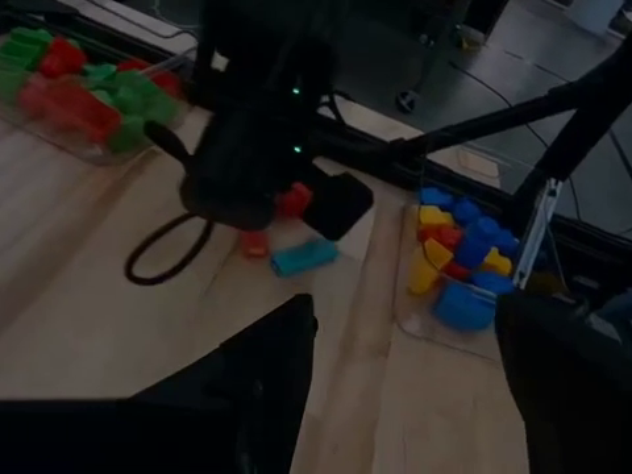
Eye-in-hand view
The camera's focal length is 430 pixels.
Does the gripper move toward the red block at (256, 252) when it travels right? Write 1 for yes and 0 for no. 0
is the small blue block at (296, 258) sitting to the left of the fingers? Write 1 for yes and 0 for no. 1
